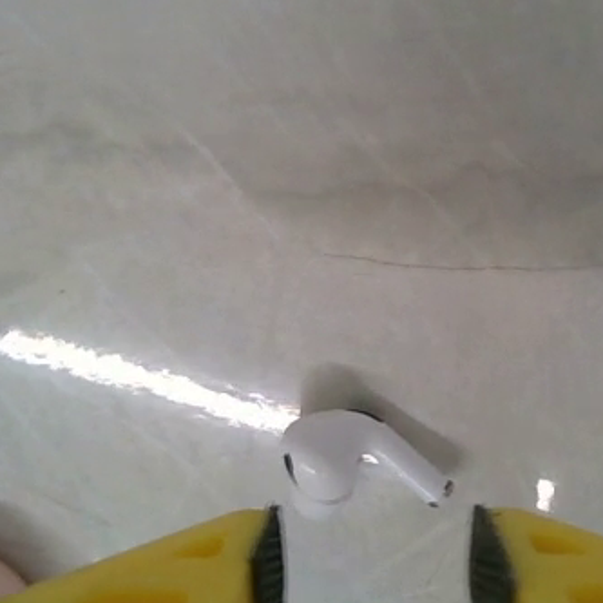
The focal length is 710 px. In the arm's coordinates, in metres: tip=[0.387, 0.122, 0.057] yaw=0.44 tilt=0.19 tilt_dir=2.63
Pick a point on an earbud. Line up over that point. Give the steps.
Earbud: pixel (326, 442)
Going straight down, the gripper lands at: (400, 388)
Offset right in the image ≈ -0.013 m
Offset up in the image ≈ -0.007 m
Image right, in the arm's axes = (cos(yaw), sin(yaw)) = (cos(0.44), sin(0.44)) = (0.905, 0.426)
Image up, in the arm's axes = (-sin(yaw), cos(yaw)) = (-0.426, 0.905)
Move = offset right × image right + offset up × image up = -0.013 × (0.905, 0.426) + (-0.007) × (-0.426, 0.905) = (-0.009, -0.012) m
Target = tip + move = (0.387, 0.122) + (-0.009, -0.012) = (0.378, 0.110) m
Distance to move = √((-0.009)² + (-0.012)²) = 0.015 m
Lined up to begin with (within 0.02 m)? 0.015 < 0.02, so yes
